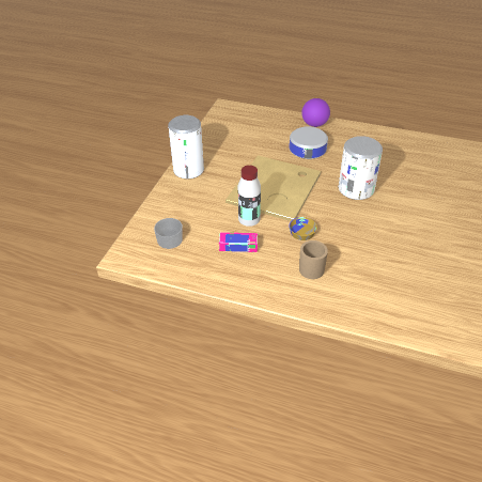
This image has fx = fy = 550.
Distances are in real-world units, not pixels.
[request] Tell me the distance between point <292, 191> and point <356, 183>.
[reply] 13.0 cm
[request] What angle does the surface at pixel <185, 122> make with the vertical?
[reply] 90 deg
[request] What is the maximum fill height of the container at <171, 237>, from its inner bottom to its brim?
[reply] 2.8 cm
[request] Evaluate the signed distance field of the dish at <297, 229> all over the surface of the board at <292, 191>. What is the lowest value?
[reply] 0.7 cm
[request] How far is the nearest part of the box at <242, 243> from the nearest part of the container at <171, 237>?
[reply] 7.0 cm
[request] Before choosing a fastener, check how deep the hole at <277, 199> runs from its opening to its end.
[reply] 0.4 cm
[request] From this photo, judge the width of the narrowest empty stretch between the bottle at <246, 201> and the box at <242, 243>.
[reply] 4.2 cm
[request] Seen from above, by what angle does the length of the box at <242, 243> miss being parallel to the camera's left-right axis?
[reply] 3 deg
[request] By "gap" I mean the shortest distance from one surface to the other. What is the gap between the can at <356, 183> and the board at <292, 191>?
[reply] 4.7 cm
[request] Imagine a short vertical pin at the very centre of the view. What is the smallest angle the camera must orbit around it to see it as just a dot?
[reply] 46 deg
